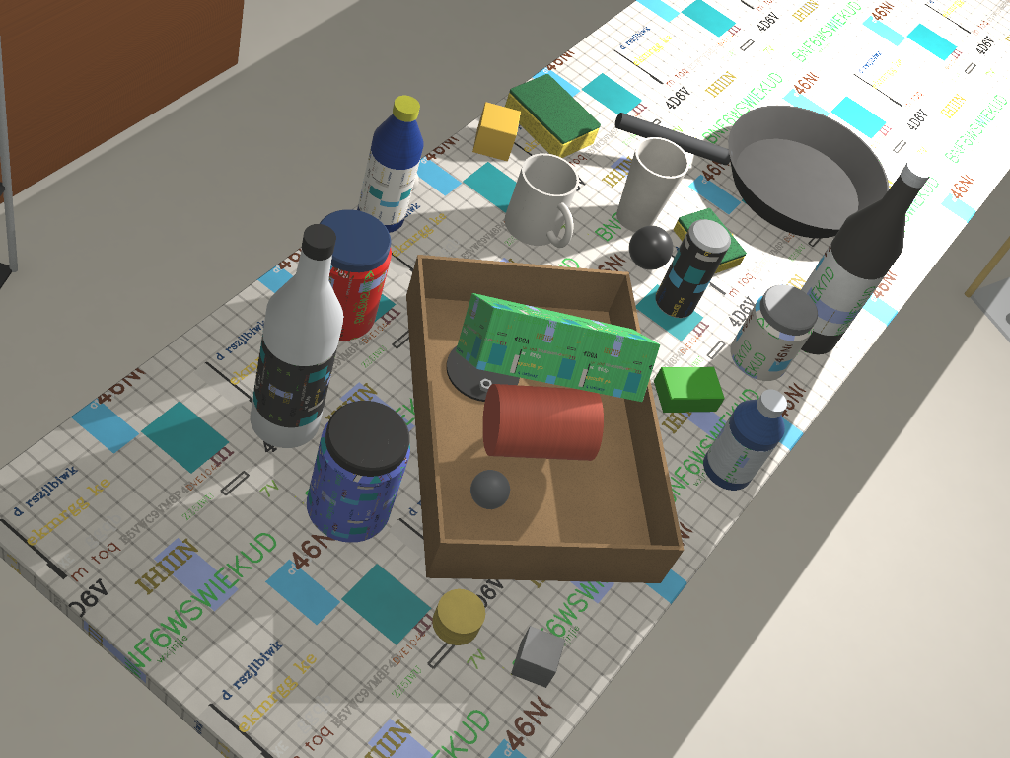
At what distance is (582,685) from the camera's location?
4.454 feet

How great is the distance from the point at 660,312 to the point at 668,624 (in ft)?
2.446

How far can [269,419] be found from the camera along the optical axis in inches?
55.29

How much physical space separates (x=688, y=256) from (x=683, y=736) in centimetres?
88.8

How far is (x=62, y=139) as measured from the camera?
96.65 inches

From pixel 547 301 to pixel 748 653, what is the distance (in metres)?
0.898

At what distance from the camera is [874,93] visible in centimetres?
207.4

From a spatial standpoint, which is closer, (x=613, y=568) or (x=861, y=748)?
(x=613, y=568)

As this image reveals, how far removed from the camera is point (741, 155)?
1903mm

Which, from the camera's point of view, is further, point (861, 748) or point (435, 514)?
point (861, 748)

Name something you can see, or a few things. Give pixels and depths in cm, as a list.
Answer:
- jar (358, 471): 128.3 cm
- mug (542, 422): 141.6 cm

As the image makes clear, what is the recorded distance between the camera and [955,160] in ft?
6.634

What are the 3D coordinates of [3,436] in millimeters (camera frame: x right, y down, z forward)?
(-810, 93, 2153)

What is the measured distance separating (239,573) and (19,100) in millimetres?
1290

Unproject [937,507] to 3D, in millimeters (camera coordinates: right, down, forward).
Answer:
(821, 244, 2532)

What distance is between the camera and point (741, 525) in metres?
2.398

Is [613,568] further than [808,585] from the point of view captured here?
No

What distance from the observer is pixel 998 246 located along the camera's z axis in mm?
3032
